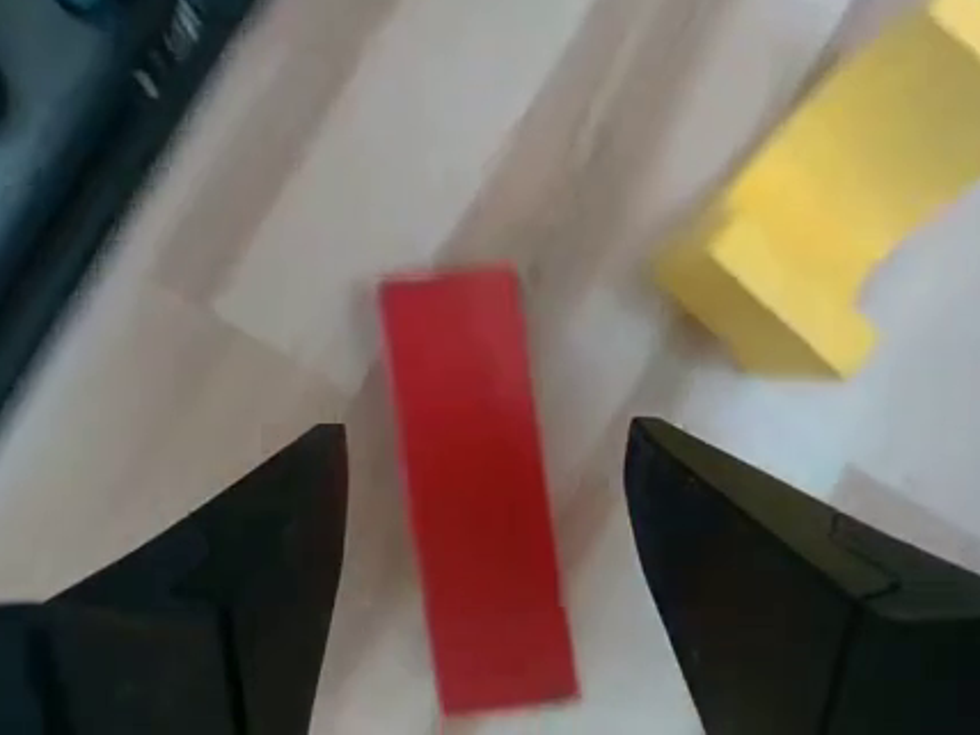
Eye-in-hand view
How far must you still advance to be level with the yellow arch block at (866, 163)? (Unit: inches) -> 1.5 inches
The gripper must shift which way to line up with the yellow arch block at (866, 163), left or right? -> right
distance from fingertips to the red brick at (475, 493)? (Unit: inches) -> 0.8 inches
Please tell me how far I should go up or down in the gripper's own frame to center on the yellow arch block at (866, 163). (Unit: inches) -> up: 1.5 inches
